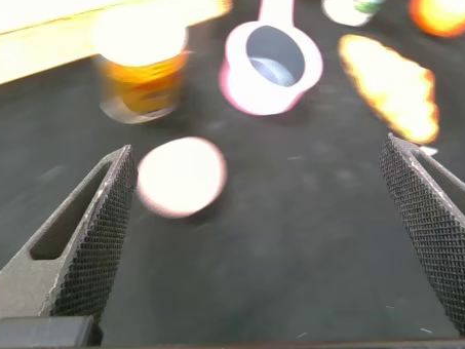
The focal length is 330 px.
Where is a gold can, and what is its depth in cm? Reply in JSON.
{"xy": [141, 37], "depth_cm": 26.2}
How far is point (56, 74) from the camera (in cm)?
32.4
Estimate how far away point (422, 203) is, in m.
0.097
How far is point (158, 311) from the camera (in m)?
0.273
